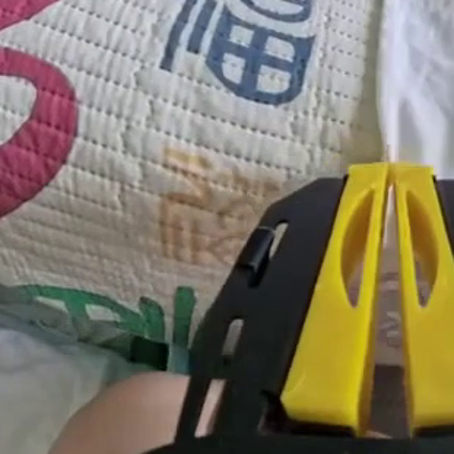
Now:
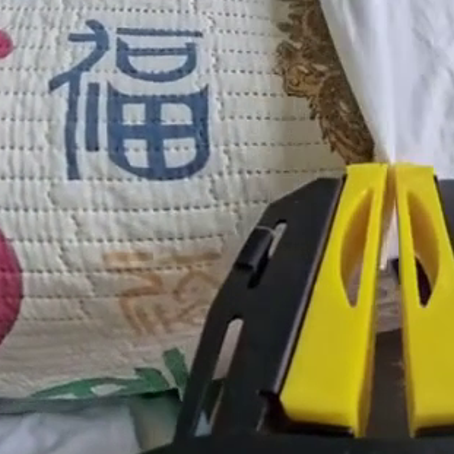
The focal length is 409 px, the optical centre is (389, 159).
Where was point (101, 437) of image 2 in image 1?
[69, 373]
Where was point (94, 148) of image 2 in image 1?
[194, 50]
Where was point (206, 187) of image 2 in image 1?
[288, 120]
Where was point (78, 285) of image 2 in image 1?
[127, 169]
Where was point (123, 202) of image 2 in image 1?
[204, 106]
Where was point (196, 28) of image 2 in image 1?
out of view
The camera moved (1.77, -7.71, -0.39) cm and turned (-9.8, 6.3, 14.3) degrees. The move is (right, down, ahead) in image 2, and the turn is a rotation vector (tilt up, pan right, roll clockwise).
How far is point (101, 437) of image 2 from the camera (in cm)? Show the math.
Same point in image 1: (69, 373)
Lens distortion: too large to triangulate
Estimated depth ~ 44.1 cm
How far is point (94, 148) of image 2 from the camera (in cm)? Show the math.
Same point in image 1: (194, 50)
Lens distortion: too large to triangulate
Estimated depth ~ 25.5 cm
